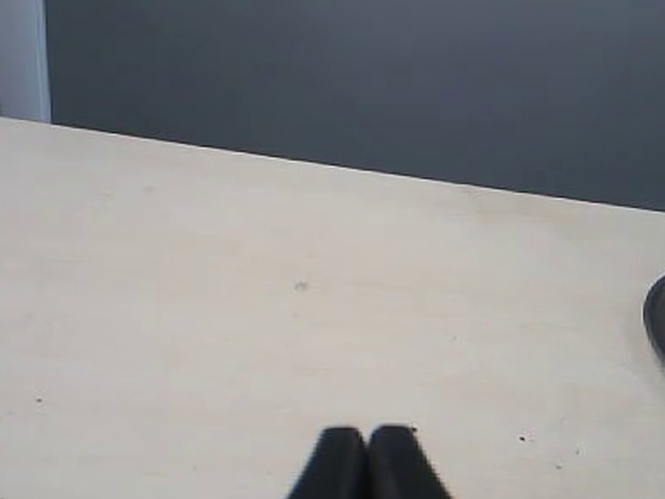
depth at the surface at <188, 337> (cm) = 47
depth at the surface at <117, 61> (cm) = 105
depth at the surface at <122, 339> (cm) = 46
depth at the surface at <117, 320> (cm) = 48
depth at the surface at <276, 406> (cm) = 43
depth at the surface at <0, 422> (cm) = 39
